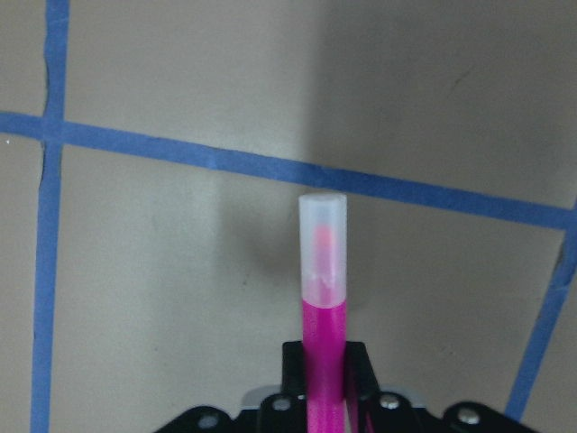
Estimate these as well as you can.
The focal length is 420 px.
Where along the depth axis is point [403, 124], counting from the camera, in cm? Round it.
18 centimetres
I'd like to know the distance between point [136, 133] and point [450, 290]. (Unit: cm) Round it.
16 centimetres
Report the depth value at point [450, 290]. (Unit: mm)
201 millimetres
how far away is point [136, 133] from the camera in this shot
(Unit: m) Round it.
0.19 metres
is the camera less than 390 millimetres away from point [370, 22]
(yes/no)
Yes
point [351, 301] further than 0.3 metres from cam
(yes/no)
No
